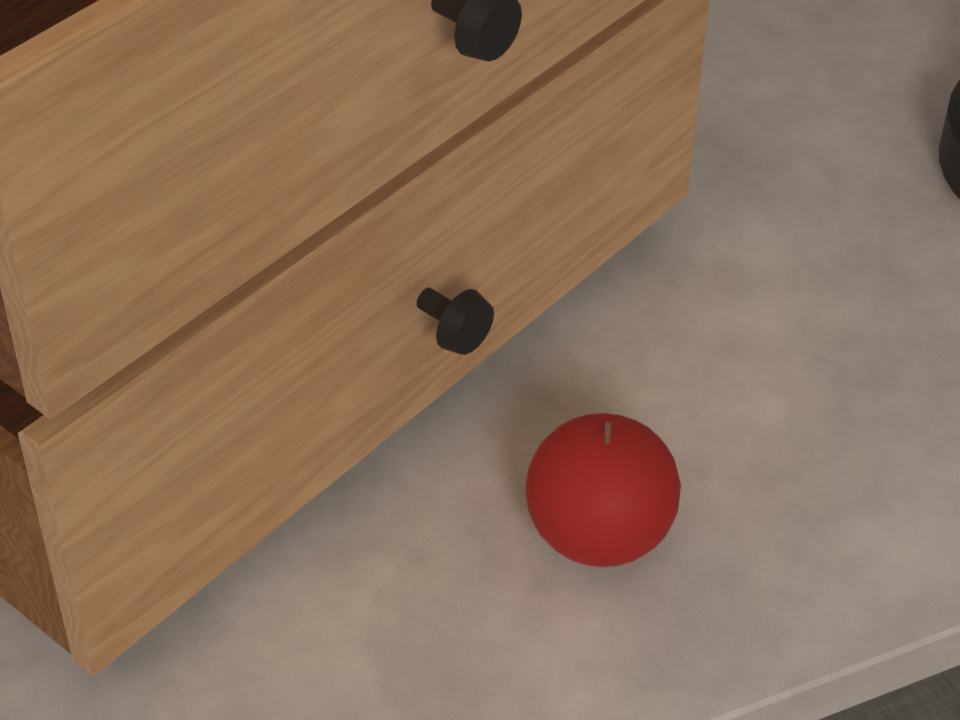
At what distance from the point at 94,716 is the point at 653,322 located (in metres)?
0.323

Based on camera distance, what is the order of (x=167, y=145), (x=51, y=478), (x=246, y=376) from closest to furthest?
(x=167, y=145), (x=51, y=478), (x=246, y=376)

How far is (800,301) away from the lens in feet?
3.025

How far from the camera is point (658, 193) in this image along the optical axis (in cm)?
92.1

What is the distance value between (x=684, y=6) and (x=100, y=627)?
1.212 ft

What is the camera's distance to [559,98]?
0.805 metres

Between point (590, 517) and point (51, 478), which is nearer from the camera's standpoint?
point (51, 478)

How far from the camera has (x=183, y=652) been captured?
30.49 inches

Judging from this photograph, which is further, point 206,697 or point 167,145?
point 206,697

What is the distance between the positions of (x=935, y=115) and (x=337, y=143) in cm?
45.7

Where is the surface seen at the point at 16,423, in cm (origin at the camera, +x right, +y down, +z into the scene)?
(-20.2, 2.8, 83.4)

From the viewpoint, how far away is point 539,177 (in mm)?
824

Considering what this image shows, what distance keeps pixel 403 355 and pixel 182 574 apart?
0.132m

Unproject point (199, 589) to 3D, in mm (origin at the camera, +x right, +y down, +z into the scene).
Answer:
(-113, 92, 771)

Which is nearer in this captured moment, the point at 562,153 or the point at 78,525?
the point at 78,525

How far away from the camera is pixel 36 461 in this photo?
25.89 inches

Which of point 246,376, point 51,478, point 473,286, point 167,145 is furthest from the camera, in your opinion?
point 473,286

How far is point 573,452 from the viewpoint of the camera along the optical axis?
2.544 ft

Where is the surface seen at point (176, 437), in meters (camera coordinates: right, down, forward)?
(-0.112, 0.029, 0.708)

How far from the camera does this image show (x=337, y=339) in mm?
761

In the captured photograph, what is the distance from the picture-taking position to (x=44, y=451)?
0.651m

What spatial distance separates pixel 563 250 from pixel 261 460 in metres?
0.190

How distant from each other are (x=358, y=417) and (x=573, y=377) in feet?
0.412
